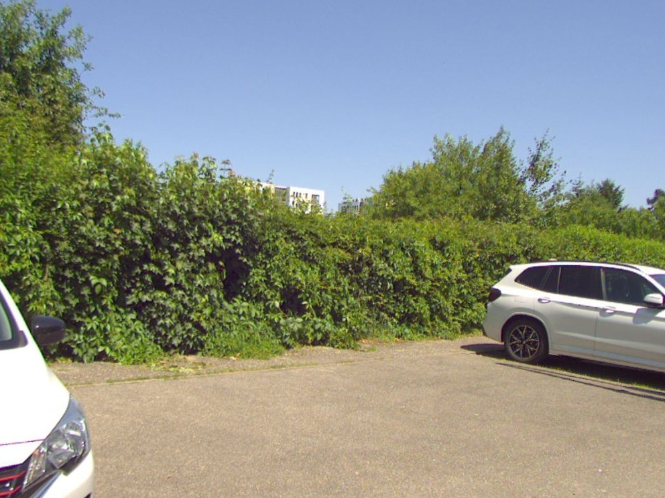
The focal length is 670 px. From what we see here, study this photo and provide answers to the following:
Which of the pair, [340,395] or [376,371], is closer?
[340,395]

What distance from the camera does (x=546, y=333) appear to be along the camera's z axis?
10.8m

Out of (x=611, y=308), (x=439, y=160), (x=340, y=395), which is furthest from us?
(x=439, y=160)

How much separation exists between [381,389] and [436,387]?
795 millimetres

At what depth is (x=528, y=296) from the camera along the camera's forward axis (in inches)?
436

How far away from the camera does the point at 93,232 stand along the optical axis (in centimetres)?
794

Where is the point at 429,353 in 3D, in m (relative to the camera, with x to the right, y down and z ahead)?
(1.51, 1.60, 10.64)

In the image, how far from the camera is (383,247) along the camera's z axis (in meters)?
12.3

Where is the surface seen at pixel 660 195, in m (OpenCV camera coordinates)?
(12.99, -1.97, 28.33)

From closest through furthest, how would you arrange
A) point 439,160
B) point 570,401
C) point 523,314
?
point 570,401 → point 523,314 → point 439,160

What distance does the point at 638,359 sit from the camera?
9.85 meters

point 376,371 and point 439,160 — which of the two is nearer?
point 376,371

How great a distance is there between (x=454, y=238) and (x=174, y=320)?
22.2 feet

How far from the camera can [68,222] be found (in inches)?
309

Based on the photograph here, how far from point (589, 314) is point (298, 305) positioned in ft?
14.4

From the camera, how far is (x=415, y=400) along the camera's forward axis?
7183 mm

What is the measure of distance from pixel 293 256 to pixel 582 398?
15.1 ft

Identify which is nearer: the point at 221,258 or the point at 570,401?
the point at 570,401

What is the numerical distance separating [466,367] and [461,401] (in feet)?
7.64

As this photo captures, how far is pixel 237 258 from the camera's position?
990cm

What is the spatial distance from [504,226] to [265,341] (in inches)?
322

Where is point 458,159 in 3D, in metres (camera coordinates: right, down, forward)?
(3.88, -2.65, 21.58)

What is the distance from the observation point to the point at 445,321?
519 inches
